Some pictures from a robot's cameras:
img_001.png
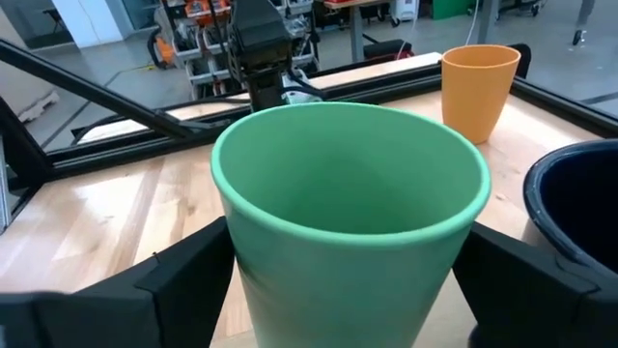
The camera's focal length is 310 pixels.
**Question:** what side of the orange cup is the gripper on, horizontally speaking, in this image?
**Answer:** left

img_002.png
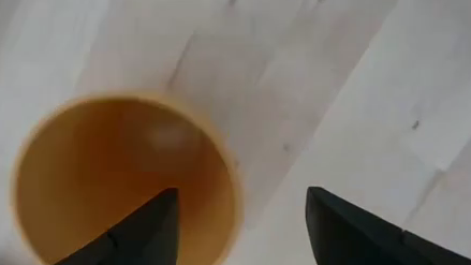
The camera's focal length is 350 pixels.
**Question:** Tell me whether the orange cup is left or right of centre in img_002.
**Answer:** left

